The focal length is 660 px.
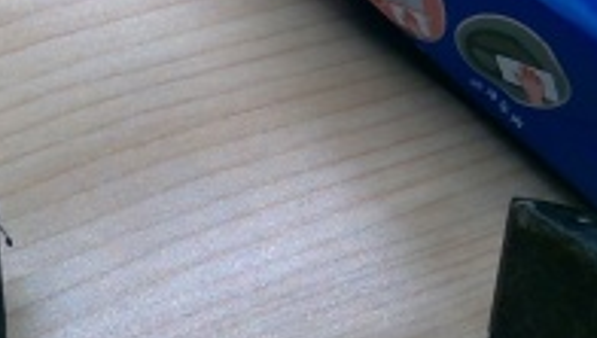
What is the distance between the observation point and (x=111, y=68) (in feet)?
0.428

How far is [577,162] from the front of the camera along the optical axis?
128mm

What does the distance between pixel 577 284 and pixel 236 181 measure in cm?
6.1

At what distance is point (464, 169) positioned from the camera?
0.136m

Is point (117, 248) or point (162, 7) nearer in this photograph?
point (117, 248)

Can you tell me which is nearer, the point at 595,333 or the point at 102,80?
the point at 595,333

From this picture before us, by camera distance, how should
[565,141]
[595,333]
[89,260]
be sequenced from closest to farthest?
[595,333] → [89,260] → [565,141]

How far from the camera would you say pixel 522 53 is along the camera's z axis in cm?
12.5

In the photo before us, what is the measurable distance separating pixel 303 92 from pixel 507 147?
4.2 cm

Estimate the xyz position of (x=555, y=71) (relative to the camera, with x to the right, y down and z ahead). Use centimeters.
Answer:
(4.2, -1.6, 12.2)

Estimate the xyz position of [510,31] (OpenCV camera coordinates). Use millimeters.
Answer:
(35, -23, 124)

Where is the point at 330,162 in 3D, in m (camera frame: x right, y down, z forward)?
(0.005, -0.001, 0.130)

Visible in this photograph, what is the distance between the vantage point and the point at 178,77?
5.22 inches

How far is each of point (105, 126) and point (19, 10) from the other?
1.36 inches

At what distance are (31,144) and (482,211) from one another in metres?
0.085

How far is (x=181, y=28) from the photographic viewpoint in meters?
0.139

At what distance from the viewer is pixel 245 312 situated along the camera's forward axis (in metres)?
0.110

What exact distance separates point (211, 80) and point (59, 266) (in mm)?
49

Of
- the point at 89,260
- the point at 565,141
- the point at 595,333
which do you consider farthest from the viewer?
the point at 565,141

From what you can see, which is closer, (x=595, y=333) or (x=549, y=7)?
(x=595, y=333)

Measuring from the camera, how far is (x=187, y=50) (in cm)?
13.7

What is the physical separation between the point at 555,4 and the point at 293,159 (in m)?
0.050

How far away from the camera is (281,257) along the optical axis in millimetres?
117
